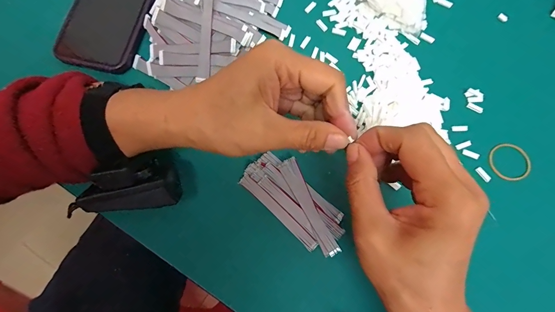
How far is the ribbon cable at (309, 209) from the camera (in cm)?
25.3
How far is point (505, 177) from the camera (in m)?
0.267
